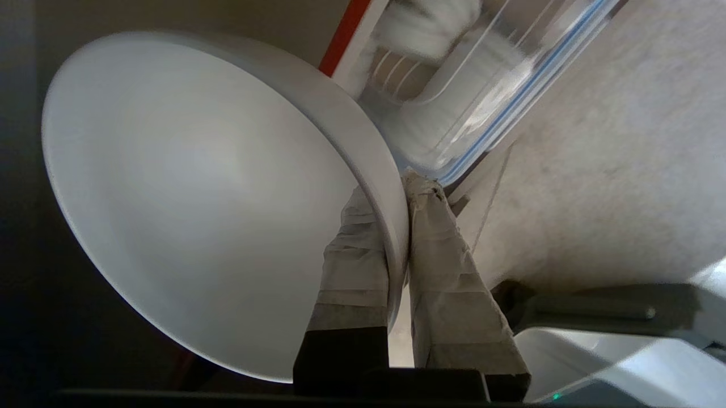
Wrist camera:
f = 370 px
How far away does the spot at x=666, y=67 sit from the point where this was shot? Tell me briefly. Roughly 0.496 m from the viewpoint.
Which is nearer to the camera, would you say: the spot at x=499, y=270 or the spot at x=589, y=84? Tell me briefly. The spot at x=589, y=84 is closer to the camera.
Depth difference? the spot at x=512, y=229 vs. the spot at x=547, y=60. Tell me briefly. It's 0.370 m farther away.
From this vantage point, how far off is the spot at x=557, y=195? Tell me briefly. Estimated at 0.615 m.
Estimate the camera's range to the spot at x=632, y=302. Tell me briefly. 0.440 m from the camera.
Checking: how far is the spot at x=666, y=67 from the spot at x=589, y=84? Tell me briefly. It's about 0.090 m.
